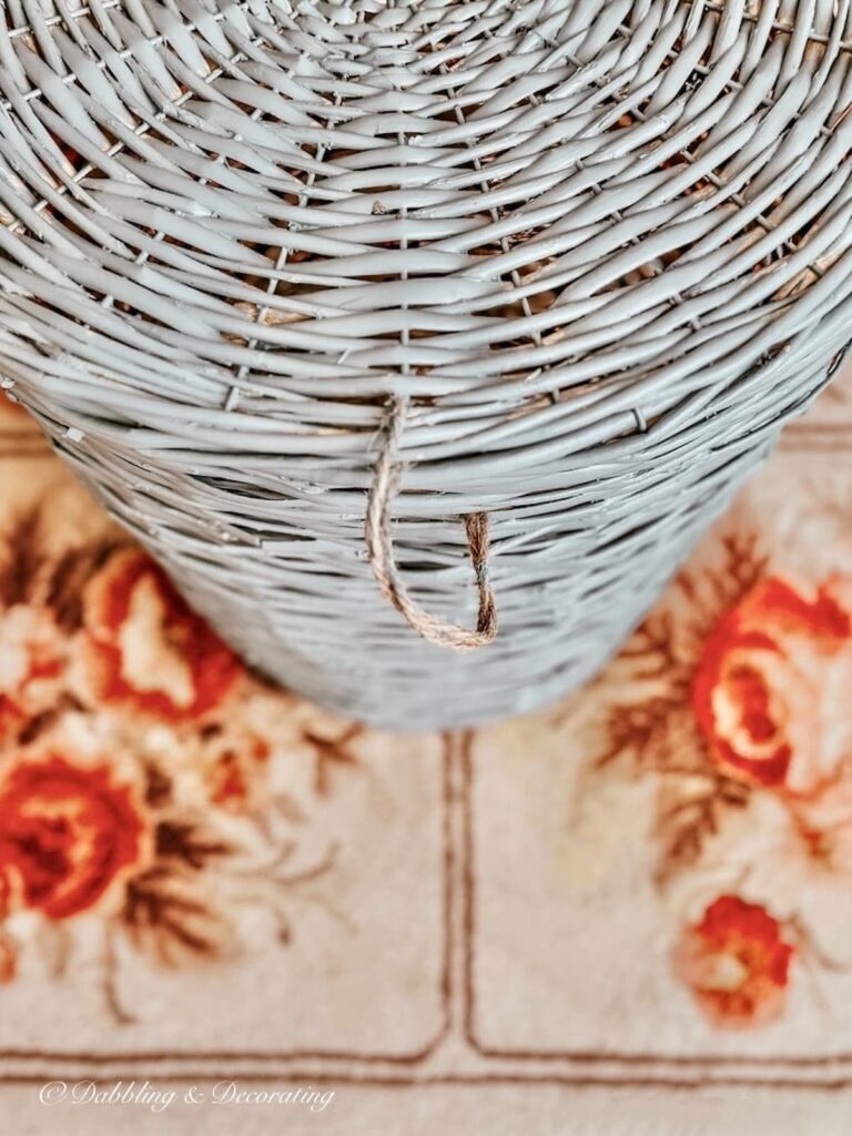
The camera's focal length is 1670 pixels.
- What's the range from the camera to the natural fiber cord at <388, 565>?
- Estimated at 56.9cm.
